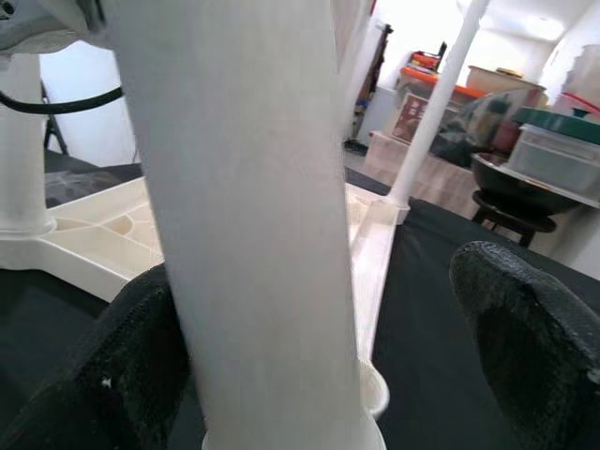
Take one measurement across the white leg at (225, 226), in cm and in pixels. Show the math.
True span ≈ 3.6 cm
Opposite edges: (160, 234), (345, 212)
Span in the image = √((345 − 160)² + (234 − 212)²) = 186 px
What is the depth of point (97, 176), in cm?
57.7
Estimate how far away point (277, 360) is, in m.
0.071
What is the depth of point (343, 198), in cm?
7.7
